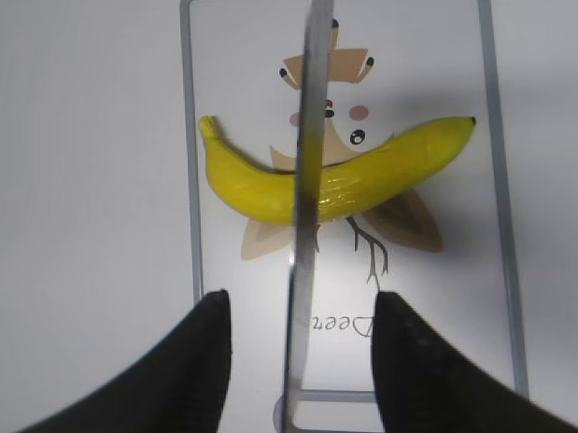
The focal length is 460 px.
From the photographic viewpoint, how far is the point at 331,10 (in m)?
0.330

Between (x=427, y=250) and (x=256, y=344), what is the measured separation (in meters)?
0.136

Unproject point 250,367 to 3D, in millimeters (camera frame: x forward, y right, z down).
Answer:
(330, -27, 107)

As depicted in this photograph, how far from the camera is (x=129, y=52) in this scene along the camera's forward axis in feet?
1.203

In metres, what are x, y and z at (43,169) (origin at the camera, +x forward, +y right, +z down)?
(0.379, -0.201, -0.039)

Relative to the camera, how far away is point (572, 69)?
11.72 inches

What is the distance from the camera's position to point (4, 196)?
1.266ft

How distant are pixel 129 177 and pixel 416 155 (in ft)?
0.722

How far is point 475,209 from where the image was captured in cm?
30.4

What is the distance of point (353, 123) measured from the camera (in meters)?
0.323

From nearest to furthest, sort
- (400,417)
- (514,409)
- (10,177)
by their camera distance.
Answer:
(514,409), (400,417), (10,177)

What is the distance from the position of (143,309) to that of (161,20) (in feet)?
0.744

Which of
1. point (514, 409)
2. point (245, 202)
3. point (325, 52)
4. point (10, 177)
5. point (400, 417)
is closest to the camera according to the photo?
point (514, 409)

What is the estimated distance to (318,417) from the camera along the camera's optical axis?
322 mm

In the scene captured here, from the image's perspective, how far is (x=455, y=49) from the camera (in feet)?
1.022

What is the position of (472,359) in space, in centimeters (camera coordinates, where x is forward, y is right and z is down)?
(30.0, 11.8, 9.2)

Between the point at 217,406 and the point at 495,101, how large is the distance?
278 mm

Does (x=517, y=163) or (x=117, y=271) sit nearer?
(x=517, y=163)

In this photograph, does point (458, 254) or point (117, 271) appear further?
point (117, 271)

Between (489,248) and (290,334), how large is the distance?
0.145 m

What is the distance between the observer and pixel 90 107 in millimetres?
372
